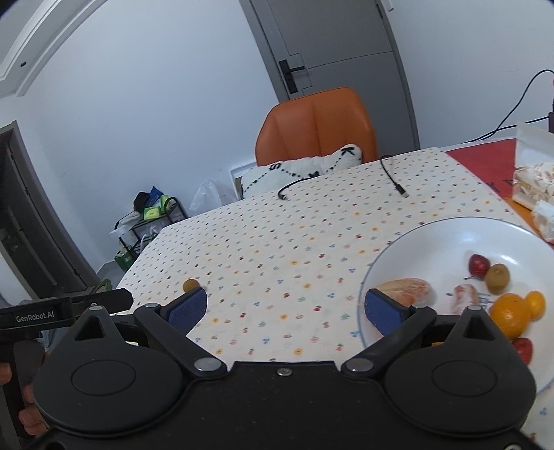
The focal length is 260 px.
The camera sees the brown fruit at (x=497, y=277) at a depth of 16.9 cm.
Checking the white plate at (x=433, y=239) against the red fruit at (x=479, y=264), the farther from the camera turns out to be the white plate.
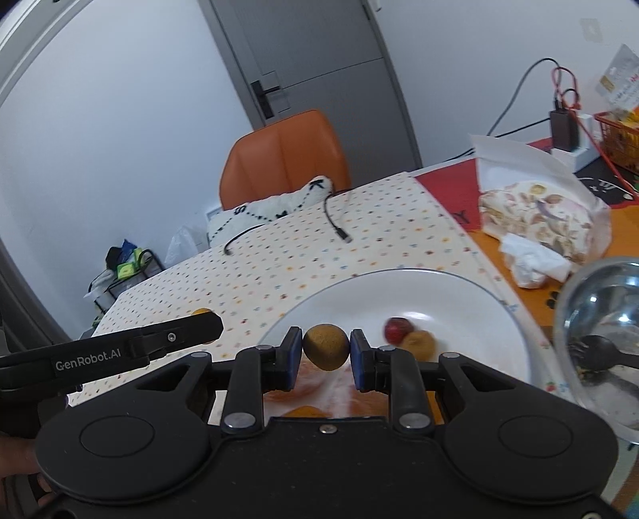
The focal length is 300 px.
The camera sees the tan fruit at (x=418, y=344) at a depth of 20.0 cm.
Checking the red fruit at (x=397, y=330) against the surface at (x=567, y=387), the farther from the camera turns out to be the red fruit at (x=397, y=330).
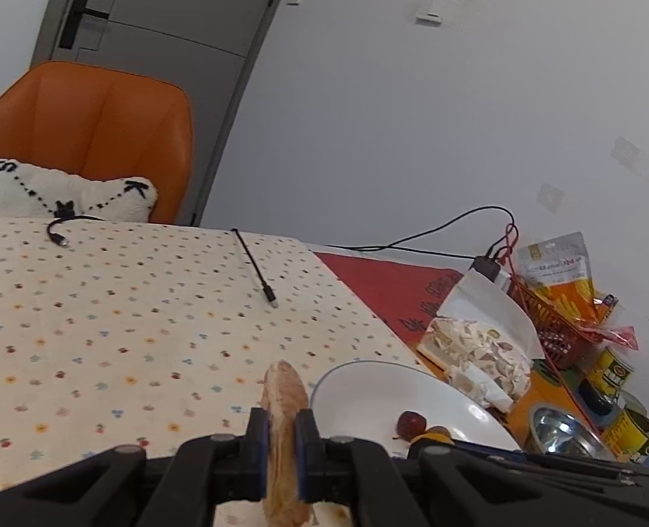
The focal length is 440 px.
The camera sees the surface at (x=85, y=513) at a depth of 5.6 cm.
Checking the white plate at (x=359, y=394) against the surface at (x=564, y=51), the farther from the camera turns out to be the surface at (x=564, y=51).
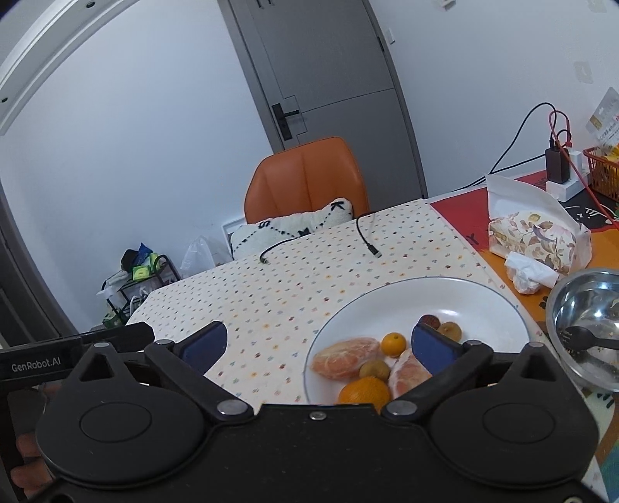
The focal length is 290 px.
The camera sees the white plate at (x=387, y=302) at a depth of 31.6 cm.
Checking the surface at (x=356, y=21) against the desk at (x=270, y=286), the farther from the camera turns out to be the surface at (x=356, y=21).
